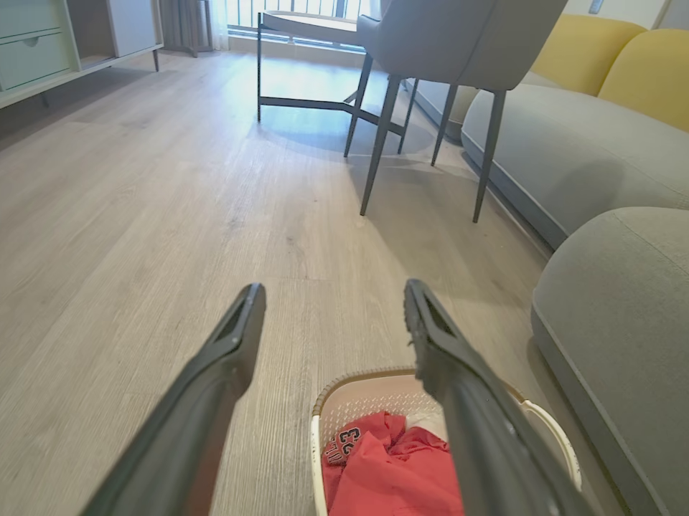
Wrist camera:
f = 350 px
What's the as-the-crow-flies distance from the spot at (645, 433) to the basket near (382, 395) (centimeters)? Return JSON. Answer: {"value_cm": 34.4}
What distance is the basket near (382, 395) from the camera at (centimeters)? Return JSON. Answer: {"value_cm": 51.0}
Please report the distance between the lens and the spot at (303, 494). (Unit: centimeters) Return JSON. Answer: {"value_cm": 48.3}
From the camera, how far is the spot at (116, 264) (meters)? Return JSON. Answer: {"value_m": 0.811}
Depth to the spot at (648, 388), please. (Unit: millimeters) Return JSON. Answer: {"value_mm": 448}
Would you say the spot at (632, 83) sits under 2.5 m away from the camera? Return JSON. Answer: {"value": true}
